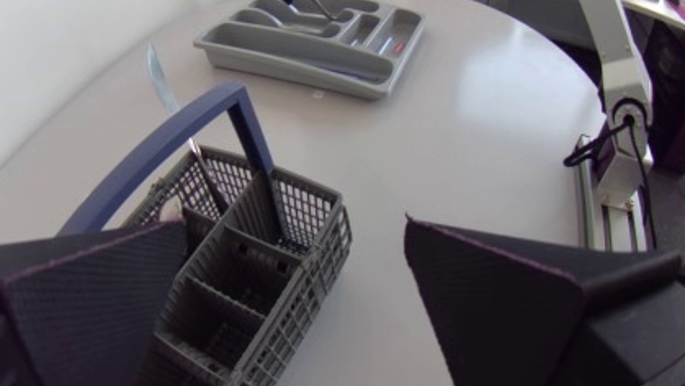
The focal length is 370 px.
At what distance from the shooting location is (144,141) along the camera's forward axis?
18.1cm

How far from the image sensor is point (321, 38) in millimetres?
570

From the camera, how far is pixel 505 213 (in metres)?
0.405

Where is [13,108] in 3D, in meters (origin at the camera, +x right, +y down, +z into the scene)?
(-0.601, -0.129, 0.470)

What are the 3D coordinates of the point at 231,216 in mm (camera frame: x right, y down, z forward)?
(-86, 20, 280)

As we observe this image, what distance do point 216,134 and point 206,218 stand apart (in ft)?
0.833

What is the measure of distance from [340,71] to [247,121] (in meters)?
0.364

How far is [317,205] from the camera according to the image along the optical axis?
309 millimetres

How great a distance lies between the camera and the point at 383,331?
0.331 m

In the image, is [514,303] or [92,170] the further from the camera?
[92,170]

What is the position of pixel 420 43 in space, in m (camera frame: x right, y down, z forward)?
(0.154, -0.274, 0.646)

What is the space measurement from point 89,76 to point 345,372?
2.424ft

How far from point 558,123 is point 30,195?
2.702 ft

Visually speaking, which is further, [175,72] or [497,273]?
[175,72]

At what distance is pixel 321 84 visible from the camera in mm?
548

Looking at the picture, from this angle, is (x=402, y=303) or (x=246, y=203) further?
(x=402, y=303)

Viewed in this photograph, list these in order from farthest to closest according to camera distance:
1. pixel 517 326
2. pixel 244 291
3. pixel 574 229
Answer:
pixel 574 229 > pixel 244 291 > pixel 517 326

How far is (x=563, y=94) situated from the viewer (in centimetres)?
54.1

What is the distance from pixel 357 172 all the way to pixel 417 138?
0.333 ft

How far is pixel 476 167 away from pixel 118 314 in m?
0.445

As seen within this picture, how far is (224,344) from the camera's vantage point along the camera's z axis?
12.34 inches

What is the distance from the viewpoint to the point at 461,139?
48.1 centimetres

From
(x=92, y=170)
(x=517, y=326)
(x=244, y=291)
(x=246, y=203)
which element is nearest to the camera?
(x=517, y=326)
